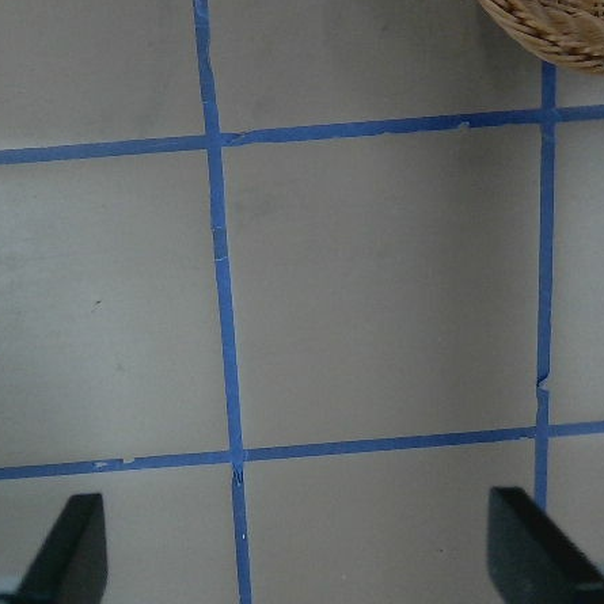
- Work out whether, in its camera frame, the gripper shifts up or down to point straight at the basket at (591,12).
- In the wrist camera frame, the gripper points at the basket by going up.
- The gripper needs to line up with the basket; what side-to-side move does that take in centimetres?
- The horizontal offset in the image from the tool tip to the basket is 21.7 cm to the right.
